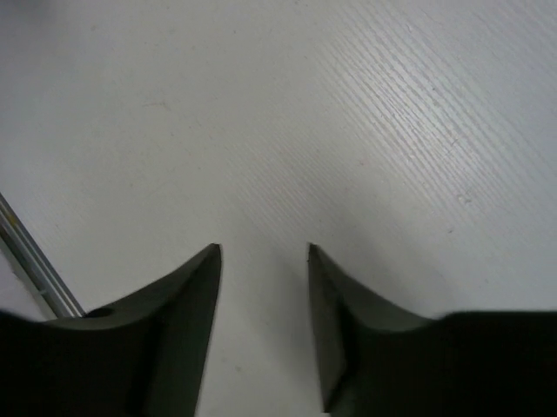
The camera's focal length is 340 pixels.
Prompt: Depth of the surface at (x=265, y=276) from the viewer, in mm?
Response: 279 millimetres

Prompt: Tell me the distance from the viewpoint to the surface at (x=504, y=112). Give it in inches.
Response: 8.5 inches

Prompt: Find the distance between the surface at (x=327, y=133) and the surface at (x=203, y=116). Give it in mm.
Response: 104 millimetres

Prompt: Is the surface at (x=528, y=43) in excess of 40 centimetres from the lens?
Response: no

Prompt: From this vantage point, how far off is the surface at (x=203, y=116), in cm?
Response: 28.0 centimetres

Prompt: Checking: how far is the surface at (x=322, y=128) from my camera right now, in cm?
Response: 25.2 centimetres

